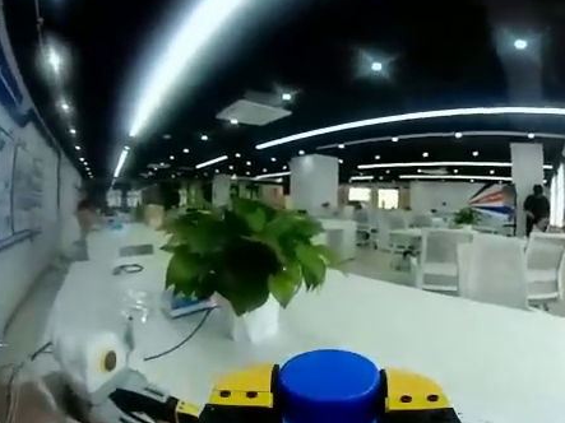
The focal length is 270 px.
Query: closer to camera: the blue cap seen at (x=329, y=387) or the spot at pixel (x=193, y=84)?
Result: the blue cap seen at (x=329, y=387)
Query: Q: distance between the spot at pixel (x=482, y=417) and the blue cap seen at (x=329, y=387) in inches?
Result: 15 inches
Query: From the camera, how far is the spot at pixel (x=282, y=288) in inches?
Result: 18 inches
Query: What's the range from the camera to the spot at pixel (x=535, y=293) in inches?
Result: 48 inches
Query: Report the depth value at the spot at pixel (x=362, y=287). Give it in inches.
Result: 38 inches
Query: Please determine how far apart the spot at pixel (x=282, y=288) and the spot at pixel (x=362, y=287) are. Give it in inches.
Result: 24 inches
